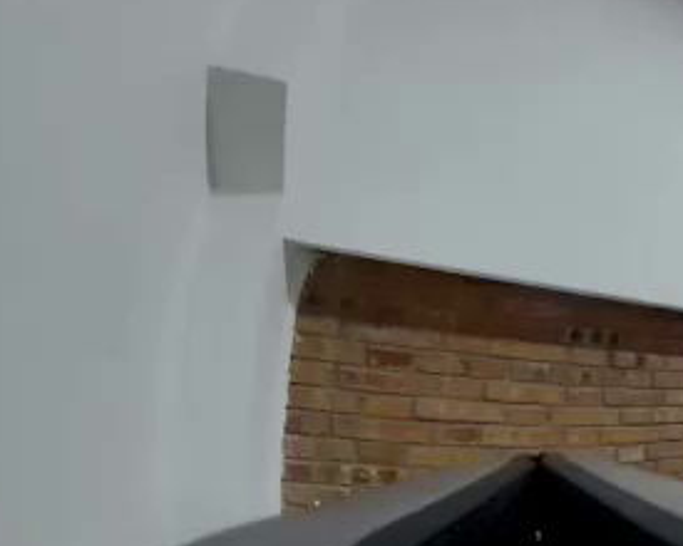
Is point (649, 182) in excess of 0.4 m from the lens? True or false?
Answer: true
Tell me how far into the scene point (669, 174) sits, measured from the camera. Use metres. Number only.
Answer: 0.744
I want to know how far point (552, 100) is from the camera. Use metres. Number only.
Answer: 0.798
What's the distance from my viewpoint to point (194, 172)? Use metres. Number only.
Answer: 0.705
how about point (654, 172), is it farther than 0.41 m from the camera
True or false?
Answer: true
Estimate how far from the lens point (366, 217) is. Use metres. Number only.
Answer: 0.795
